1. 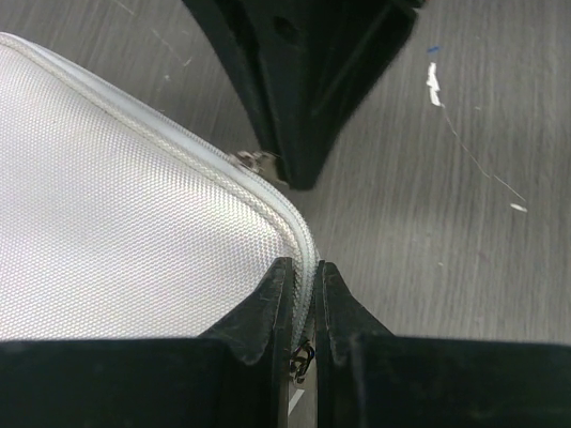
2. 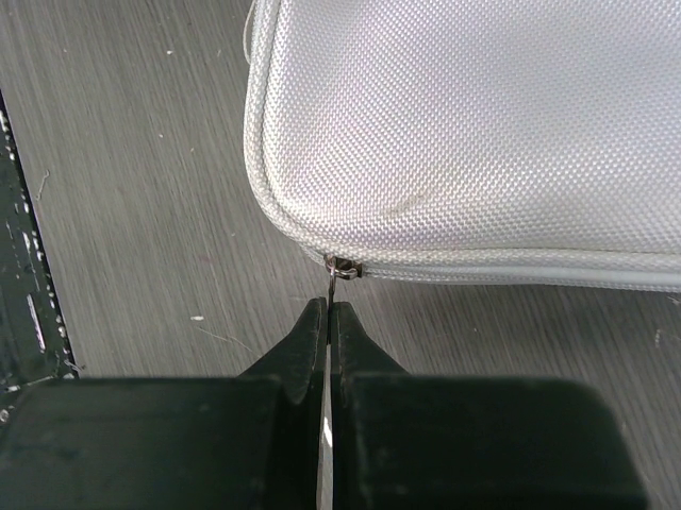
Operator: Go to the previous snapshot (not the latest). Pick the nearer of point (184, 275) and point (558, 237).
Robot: point (184, 275)
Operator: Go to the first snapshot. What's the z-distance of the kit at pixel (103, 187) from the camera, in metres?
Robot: around 0.171 metres
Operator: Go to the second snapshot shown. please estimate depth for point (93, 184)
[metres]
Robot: around 0.262 metres
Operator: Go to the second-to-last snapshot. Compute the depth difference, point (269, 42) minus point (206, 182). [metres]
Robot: around -0.041 metres
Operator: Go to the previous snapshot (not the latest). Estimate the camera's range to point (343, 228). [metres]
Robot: around 0.239 metres
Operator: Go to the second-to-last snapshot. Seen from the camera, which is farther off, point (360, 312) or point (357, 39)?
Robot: point (357, 39)
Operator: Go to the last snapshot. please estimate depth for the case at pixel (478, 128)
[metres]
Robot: around 0.106 metres
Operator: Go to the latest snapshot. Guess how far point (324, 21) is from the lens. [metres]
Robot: around 0.118 metres
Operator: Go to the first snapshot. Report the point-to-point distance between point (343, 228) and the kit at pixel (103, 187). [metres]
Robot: around 0.128 metres
